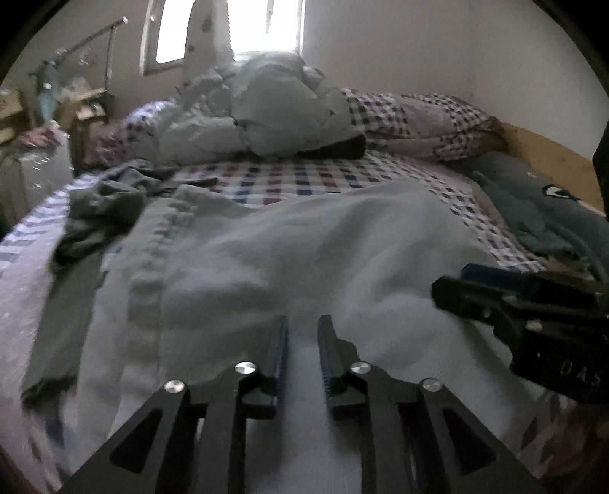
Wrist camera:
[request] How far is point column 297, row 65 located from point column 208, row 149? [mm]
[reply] 329
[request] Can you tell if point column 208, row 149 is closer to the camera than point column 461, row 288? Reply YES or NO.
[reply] NO.
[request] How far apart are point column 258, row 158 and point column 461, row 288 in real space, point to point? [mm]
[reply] 542
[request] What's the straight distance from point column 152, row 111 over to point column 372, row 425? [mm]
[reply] 987
